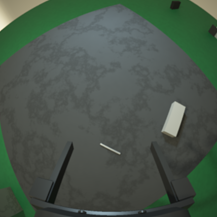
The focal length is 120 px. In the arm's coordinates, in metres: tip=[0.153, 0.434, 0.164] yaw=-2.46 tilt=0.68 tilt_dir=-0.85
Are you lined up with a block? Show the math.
Block: pixel (173, 119)
Where the gripper would land if lowered vertically: (114, 144)
Offset right in the image: about 0.157 m
Offset up in the image: about 0.055 m
Image right, in the arm's axes = (cos(yaw), sin(yaw)) = (cos(-2.46), sin(-2.46)) = (-0.777, -0.630)
Image up, in the arm's axes = (-sin(yaw), cos(yaw)) = (0.630, -0.777)
Move = offset right * image right + offset up * image up = 0.157 * (-0.777, -0.630) + 0.055 * (0.630, -0.777) = (-0.087, -0.142) m
New position = tip + move = (0.153, 0.434) + (-0.087, -0.142) = (0.066, 0.292) m
Distance to move = sqrt((-0.087)^2 + (-0.142)^2) = 0.167 m
Lined up (within 0.02 m)? 0.167 >= 0.02, so no
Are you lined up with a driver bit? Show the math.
Driver bit: pixel (110, 148)
Where the gripper would land if lowered vertically: (114, 144)
Offset right in the image: about -0.009 m
Offset up in the image: about -0.011 m
Image right, in the arm's axes = (cos(yaw), sin(yaw)) = (cos(-2.46), sin(-2.46)) = (-0.777, -0.630)
Image up, in the arm's axes = (-sin(yaw), cos(yaw)) = (0.630, -0.777)
Move = offset right * image right + offset up * image up = -0.009 * (-0.777, -0.630) + (-0.011) * (0.630, -0.777) = (0.000, 0.014) m
New position = tip + move = (0.153, 0.434) + (0.000, 0.014) = (0.153, 0.448) m
Distance to move = sqrt(0.000^2 + 0.014^2) = 0.014 m
Lined up (within 0.02 m)? 0.014 < 0.02, so yes
